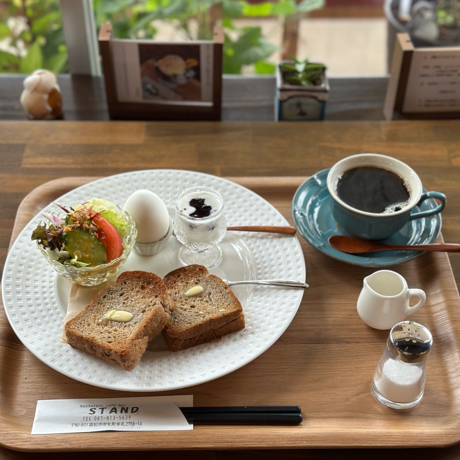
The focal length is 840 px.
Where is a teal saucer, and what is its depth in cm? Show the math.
Position in the image: (326, 226)
Endpoints: (292, 209), (434, 241)
Size in the image = √((434 − 292)² + (241 − 209)²) = 146 px
Real size ≈ 14.6 cm
Distance = focal length × real size ÷ size in the image = 840 × 14.6 ÷ 146 = 84.0 cm
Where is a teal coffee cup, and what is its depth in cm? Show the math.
Position in the image: (377, 195)
Endpoints: (328, 188), (444, 205)
Size in the image = √((444 − 328)² + (205 − 188)²) = 117 px
Real size ≈ 11.6 cm
Distance = focal length × real size ÷ size in the image = 840 × 11.6 ÷ 117 = 83.3 cm
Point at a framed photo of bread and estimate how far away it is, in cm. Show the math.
Position in the image: (162, 77)
Endpoints: (104, 72), (221, 83)
Size in the image = √((221 − 104)² + (83 − 72)²) = 118 px
Real size ≈ 14.0 cm
Distance = focal length × real size ÷ size in the image = 840 × 14.0 ÷ 118 = 99.7 cm
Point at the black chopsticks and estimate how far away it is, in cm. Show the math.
Position in the image: (244, 415)
Endpoints: (183, 413), (301, 415)
Size in the image = √((301 − 183)² + (415 − 413)²) = 118 px
Real size ≈ 9.9 cm
Distance = focal length × real size ÷ size in the image = 840 × 9.9 ÷ 118 = 70.5 cm
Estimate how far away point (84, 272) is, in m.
0.77
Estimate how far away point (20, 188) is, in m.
0.92
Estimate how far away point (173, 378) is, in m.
0.71
